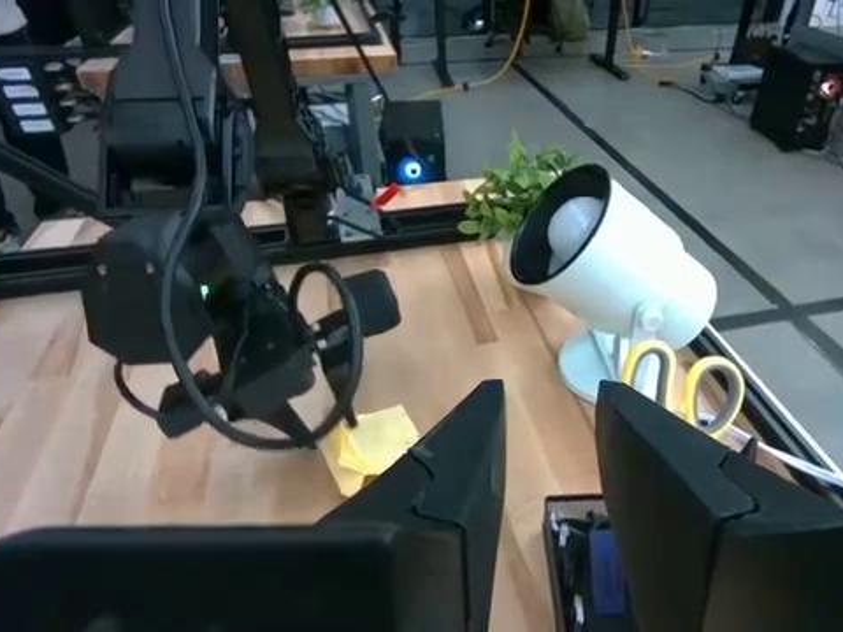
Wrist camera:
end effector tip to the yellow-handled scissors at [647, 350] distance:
24.2 cm
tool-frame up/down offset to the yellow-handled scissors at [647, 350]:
down by 8.6 cm
